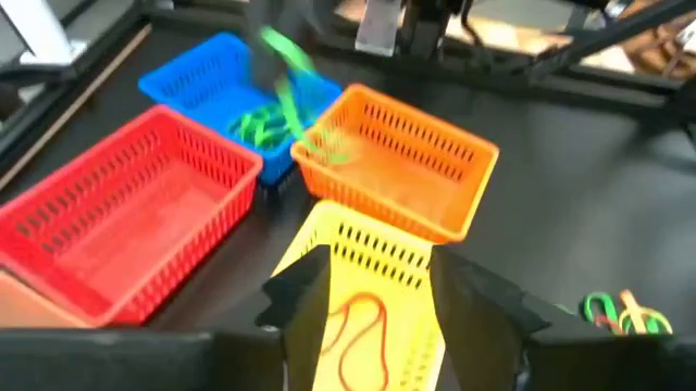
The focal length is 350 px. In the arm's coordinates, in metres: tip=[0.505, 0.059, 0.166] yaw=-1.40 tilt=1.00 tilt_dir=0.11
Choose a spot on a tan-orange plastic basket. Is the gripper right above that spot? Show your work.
Tan-orange plastic basket: at (409, 172)
Where the gripper would land: (342, 372)
Offset right in the image ≈ 0.064 m
Offset up in the image ≈ 0.187 m
Image right, in the arm's axes = (cos(yaw), sin(yaw)) = (cos(-1.40), sin(-1.40)) = (0.170, -0.985)
Image up, in the arm's axes = (-sin(yaw), cos(yaw)) = (0.985, 0.170)
Move = offset right * image right + offset up * image up = 0.064 * (0.170, -0.985) + 0.187 * (0.985, 0.170) = (0.195, -0.031) m
Target = tip + move = (0.505, 0.059) + (0.195, -0.031) = (0.700, 0.028) m
Distance to move = sqrt(0.195^2 + (-0.031)^2) = 0.197 m
Lined up (within 0.02 m)? 0.197 >= 0.02, so no
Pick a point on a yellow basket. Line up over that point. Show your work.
Yellow basket: at (381, 255)
Where the gripper would land: (342, 372)
Offset right in the image ≈ 0.026 m
Offset up in the image ≈ 0.078 m
Image right, in the arm's axes = (cos(yaw), sin(yaw)) = (cos(-1.40), sin(-1.40)) = (0.170, -0.985)
Image up, in the arm's axes = (-sin(yaw), cos(yaw)) = (0.985, 0.170)
Move = offset right * image right + offset up * image up = 0.026 * (0.170, -0.985) + 0.078 * (0.985, 0.170) = (0.081, -0.012) m
Target = tip + move = (0.505, 0.059) + (0.081, -0.012) = (0.586, 0.047) m
Distance to move = sqrt(0.081^2 + (-0.012)^2) = 0.082 m
Lined up to begin with (within 0.02 m)? 0.082 >= 0.02, so no
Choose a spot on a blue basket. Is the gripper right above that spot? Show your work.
Blue basket: at (201, 85)
Where the gripper would land: (342, 372)
Offset right in the image ≈ -0.157 m
Offset up in the image ≈ 0.268 m
Image right, in the arm's axes = (cos(yaw), sin(yaw)) = (cos(-1.40), sin(-1.40)) = (0.170, -0.985)
Image up, in the arm's axes = (-sin(yaw), cos(yaw)) = (0.985, 0.170)
Move = offset right * image right + offset up * image up = -0.157 * (0.170, -0.985) + 0.268 * (0.985, 0.170) = (0.237, 0.200) m
Target = tip + move = (0.505, 0.059) + (0.237, 0.200) = (0.742, 0.259) m
Distance to move = sqrt(0.237^2 + 0.200^2) = 0.310 m
Lined up (within 0.02 m)? 0.310 >= 0.02, so no
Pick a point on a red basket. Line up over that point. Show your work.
Red basket: at (112, 228)
Where the gripper would land: (342, 372)
Offset right in the image ≈ -0.192 m
Offset up in the image ≈ 0.101 m
Image right, in the arm's axes = (cos(yaw), sin(yaw)) = (cos(-1.40), sin(-1.40)) = (0.170, -0.985)
Image up, in the arm's axes = (-sin(yaw), cos(yaw)) = (0.985, 0.170)
Move = offset right * image right + offset up * image up = -0.192 * (0.170, -0.985) + 0.101 * (0.985, 0.170) = (0.067, 0.206) m
Target = tip + move = (0.505, 0.059) + (0.067, 0.206) = (0.572, 0.265) m
Distance to move = sqrt(0.067^2 + 0.206^2) = 0.217 m
Lined up to begin with (within 0.02 m)? 0.217 >= 0.02, so no
